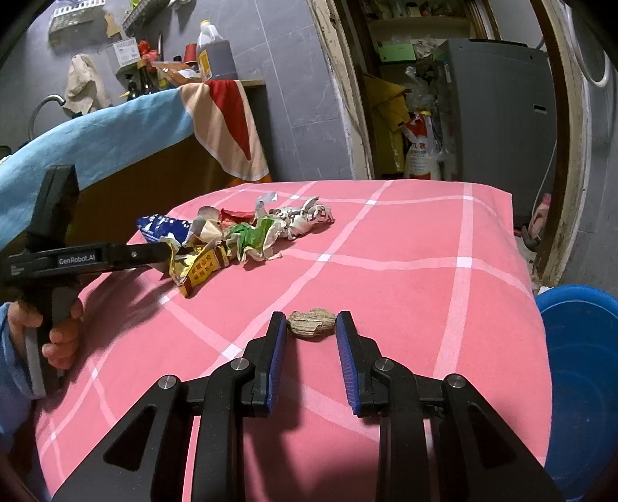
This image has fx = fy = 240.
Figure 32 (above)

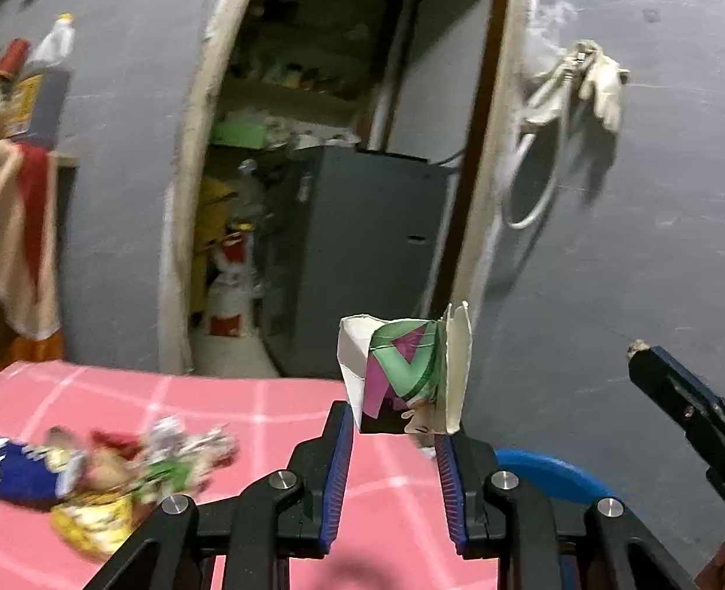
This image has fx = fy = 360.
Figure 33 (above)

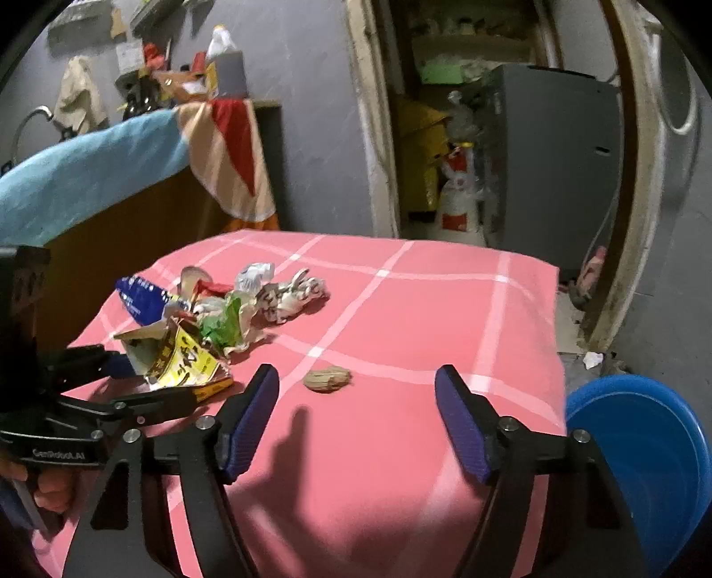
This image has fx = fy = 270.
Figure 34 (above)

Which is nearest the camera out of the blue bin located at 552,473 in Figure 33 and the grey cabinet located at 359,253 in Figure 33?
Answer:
The blue bin is in front.
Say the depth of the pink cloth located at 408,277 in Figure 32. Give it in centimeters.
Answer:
It's roughly 13.8 cm from the lens.
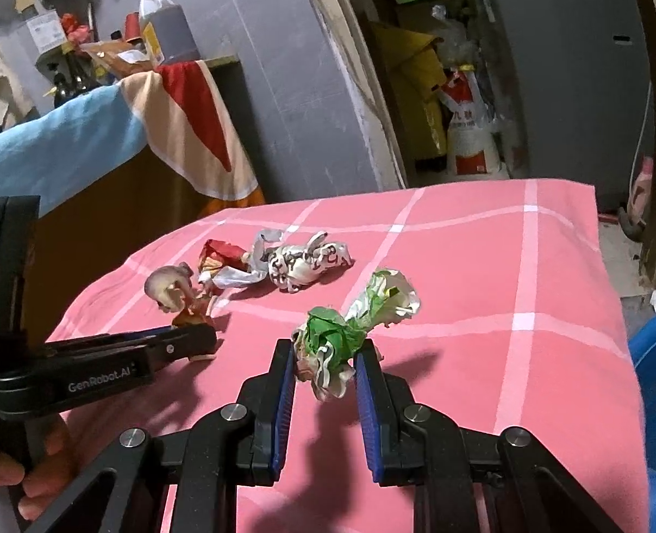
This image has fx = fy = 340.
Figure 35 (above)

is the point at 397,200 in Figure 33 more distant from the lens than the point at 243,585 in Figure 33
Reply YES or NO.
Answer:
YES.
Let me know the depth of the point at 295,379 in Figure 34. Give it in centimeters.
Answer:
I'd estimate 16.1 cm.
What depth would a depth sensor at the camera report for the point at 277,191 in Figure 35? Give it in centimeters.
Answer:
Depth: 79.0 cm.
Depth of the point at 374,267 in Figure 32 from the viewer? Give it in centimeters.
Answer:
About 16.2 cm.
